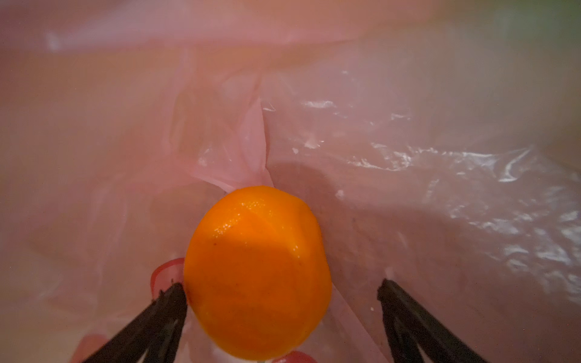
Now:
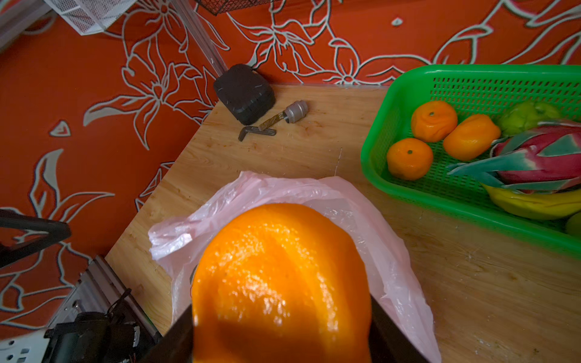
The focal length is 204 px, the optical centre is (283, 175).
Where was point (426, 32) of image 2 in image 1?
out of view
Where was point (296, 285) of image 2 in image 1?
moved
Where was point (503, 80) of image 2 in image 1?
out of view
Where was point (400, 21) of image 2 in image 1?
out of view
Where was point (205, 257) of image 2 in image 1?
moved
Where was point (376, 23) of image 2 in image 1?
out of view
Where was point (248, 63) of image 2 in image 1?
out of view
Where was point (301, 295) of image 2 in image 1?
moved
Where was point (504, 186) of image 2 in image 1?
out of view
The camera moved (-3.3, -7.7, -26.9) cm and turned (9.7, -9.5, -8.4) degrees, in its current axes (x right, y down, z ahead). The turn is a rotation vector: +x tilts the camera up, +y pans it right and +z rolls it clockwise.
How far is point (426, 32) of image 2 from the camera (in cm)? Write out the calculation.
In image 1: out of view, so can't triangulate
Depth by eye ~ 42.6 cm
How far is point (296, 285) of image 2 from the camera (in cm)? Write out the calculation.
In image 1: it moved, so can't triangulate
Depth by eye ~ 6.4 cm
